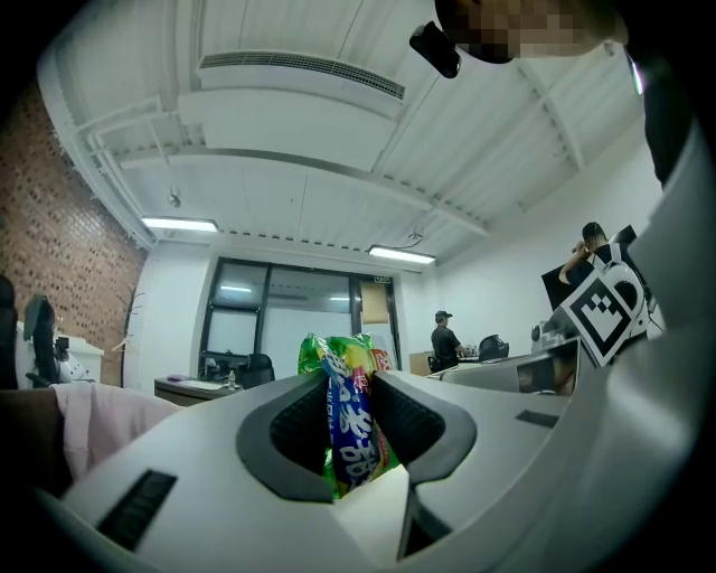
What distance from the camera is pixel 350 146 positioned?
1155mm

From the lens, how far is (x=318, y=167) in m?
1.447

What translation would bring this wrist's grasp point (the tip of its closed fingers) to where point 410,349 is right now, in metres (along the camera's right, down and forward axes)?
(1.069, 1.309, 3.182)

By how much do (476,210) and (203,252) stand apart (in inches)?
185.62

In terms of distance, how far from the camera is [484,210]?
2433mm

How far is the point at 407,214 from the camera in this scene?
251.1 cm

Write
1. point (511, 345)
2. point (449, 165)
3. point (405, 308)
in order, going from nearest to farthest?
1. point (449, 165)
2. point (511, 345)
3. point (405, 308)

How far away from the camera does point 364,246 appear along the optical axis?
3.404 metres

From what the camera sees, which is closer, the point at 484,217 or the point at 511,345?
the point at 511,345

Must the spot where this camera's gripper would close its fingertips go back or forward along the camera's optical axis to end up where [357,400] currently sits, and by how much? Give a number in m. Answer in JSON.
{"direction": "back", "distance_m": 0.021}

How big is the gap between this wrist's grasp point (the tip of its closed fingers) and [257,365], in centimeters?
194.7

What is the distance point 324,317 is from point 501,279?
3.420 metres

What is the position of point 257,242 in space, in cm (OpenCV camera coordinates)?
(-178.0, -74.5, 271.6)

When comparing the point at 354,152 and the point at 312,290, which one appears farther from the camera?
the point at 312,290

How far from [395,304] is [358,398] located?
12.696 ft

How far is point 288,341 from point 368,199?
264.8 cm

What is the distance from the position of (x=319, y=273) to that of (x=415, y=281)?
229.3 cm

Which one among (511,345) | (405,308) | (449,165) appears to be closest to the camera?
(449,165)

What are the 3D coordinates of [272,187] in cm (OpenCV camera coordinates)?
(-108.8, -123.3, 185.3)

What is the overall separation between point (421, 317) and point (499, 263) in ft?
6.491

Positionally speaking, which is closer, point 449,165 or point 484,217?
point 449,165

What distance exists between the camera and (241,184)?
1701mm

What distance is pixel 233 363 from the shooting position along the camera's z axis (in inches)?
87.79

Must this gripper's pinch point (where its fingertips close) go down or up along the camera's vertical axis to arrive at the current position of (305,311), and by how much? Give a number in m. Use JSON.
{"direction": "down", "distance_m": 0.469}

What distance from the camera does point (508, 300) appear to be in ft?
7.910

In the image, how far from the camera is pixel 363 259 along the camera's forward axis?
11.620 feet

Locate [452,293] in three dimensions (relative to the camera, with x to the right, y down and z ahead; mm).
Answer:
(2164, 223, 3578)
